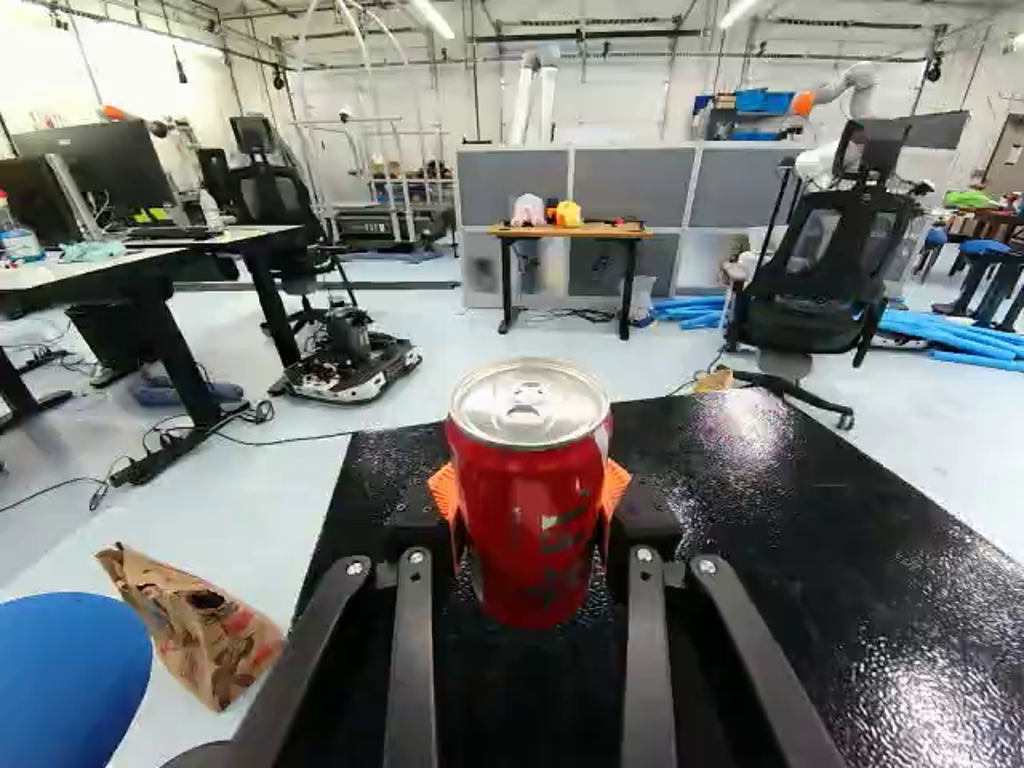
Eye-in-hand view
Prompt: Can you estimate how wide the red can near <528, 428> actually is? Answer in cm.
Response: Roughly 4.9cm.

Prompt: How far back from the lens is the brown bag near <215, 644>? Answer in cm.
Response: Roughly 76.0cm.

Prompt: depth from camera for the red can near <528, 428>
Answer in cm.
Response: Roughly 12.1cm.

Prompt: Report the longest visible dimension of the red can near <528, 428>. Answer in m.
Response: Roughly 0.114m.

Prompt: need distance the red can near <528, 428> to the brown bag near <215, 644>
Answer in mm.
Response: Roughly 1026mm.

